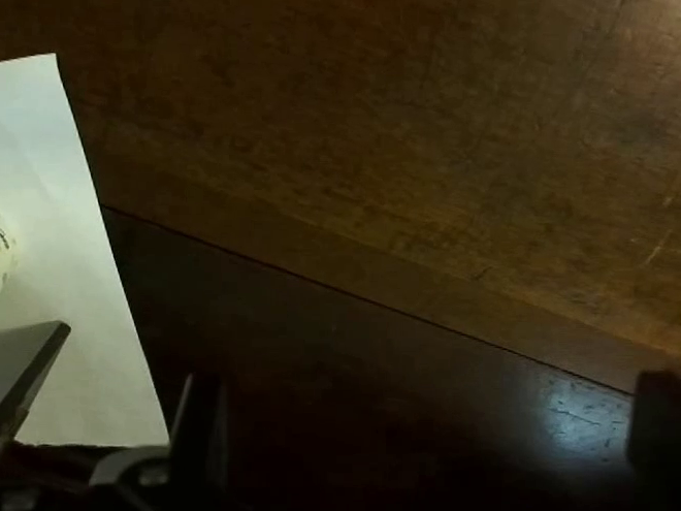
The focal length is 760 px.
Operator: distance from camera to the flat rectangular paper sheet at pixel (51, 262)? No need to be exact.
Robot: 52 cm.
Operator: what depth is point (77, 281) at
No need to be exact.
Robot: 53 cm.
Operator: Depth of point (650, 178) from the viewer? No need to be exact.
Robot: 48 cm.
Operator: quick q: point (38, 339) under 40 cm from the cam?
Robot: No.
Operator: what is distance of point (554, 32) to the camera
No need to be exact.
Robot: 45 cm.
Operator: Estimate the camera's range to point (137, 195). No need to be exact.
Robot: 50 cm.
